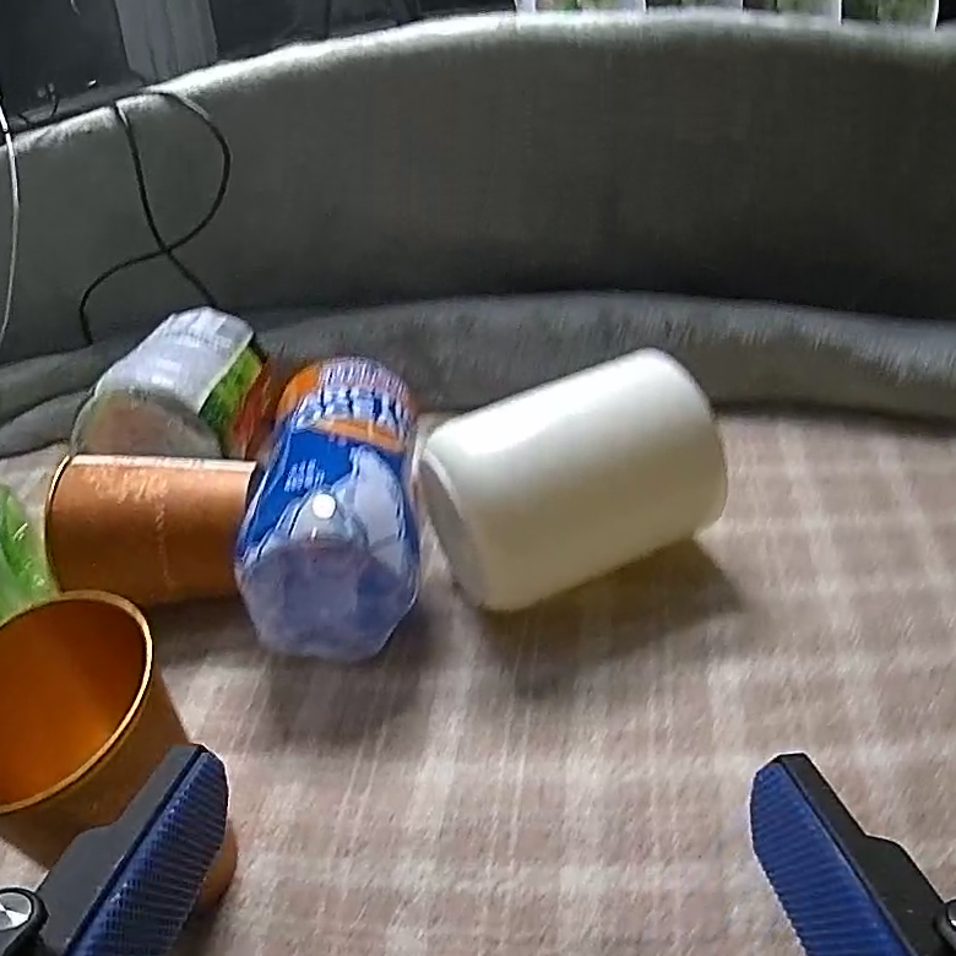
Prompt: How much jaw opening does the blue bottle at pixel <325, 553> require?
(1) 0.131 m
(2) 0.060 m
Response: 2

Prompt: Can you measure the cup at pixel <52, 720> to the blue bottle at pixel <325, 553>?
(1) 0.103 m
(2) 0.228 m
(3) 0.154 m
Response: 1

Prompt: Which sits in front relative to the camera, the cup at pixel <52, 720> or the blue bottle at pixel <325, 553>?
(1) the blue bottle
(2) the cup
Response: 2

